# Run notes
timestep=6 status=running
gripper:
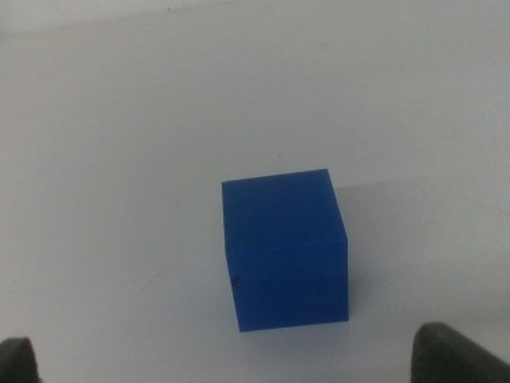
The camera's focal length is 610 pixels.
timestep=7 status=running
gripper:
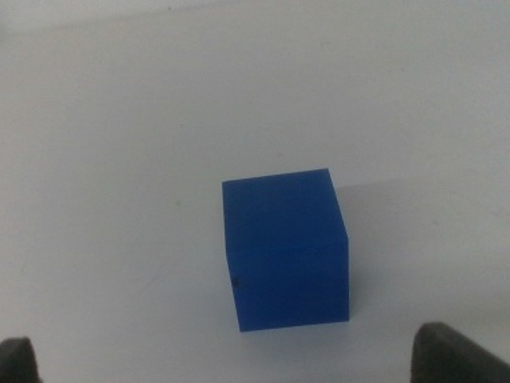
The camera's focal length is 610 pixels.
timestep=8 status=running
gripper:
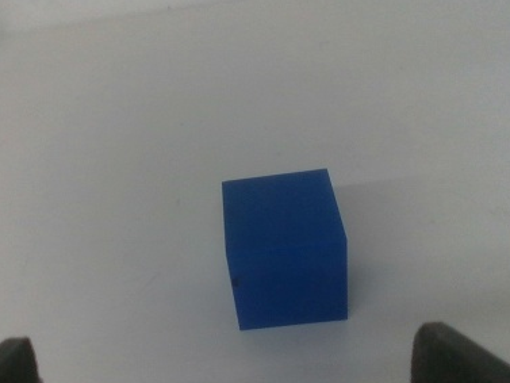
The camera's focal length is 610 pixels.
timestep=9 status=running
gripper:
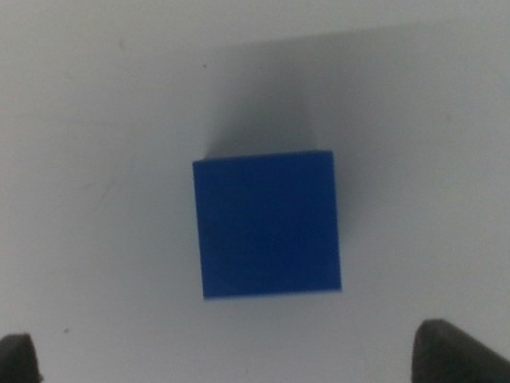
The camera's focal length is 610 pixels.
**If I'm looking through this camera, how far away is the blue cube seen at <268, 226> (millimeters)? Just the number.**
199

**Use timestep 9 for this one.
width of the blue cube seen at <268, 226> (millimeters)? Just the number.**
45

